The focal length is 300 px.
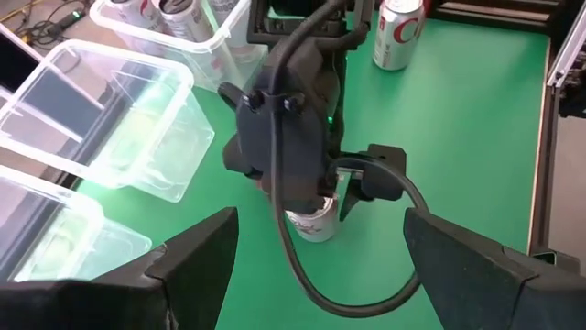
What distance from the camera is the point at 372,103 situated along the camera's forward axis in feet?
1.695

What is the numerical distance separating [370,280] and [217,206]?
254 mm

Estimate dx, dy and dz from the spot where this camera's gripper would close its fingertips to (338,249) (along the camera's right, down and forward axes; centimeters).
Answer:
(5.1, 9.8, 31.3)

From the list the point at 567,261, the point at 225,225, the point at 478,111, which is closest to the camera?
the point at 225,225

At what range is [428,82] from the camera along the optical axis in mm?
520

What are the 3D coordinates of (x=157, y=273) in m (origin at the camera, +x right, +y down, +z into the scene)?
(-0.028, 0.022, 0.060)

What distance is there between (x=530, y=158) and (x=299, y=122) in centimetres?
44.5

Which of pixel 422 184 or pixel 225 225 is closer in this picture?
pixel 225 225

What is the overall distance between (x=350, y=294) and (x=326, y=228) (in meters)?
0.102

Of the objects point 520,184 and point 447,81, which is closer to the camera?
point 520,184

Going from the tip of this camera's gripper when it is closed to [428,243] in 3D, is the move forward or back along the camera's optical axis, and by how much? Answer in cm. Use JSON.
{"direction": "back", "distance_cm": 2.0}

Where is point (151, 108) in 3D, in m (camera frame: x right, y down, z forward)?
(-0.277, -0.114, 0.569)

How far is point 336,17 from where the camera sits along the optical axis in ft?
0.618

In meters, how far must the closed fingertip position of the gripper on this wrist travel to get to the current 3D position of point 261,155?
0.096

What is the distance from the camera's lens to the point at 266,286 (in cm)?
41.5

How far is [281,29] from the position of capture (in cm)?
19.9

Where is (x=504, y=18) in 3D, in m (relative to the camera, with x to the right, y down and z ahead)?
(0.384, -0.273, 0.537)

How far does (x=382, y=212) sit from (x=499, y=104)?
275mm

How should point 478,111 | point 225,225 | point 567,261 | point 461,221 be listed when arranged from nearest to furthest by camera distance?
point 225,225, point 567,261, point 461,221, point 478,111

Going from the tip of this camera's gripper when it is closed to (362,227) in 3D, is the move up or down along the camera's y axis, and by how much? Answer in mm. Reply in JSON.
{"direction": "down", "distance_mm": 68}

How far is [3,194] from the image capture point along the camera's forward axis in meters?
0.435

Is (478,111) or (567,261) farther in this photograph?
(478,111)

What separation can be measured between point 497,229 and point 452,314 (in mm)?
405

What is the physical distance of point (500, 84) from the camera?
0.499m

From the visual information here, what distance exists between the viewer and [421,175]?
1.481ft

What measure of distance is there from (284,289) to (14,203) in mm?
441

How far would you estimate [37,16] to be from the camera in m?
2.161
